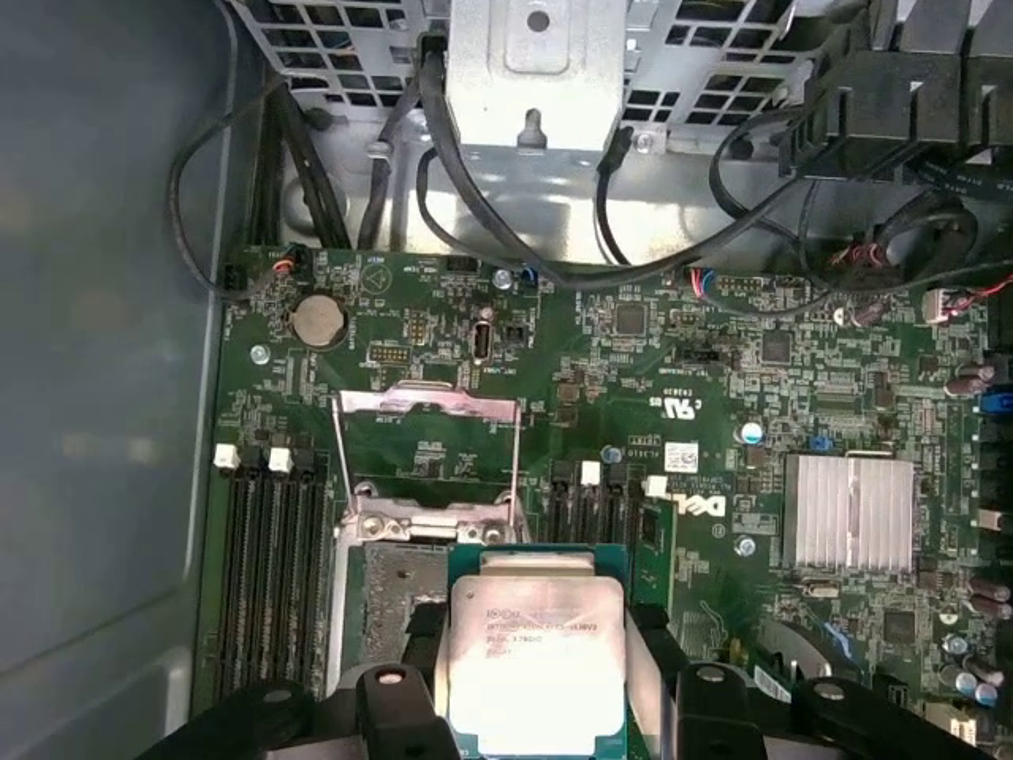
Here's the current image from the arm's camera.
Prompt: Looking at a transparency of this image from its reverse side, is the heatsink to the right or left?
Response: left

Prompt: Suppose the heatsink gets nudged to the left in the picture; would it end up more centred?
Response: yes

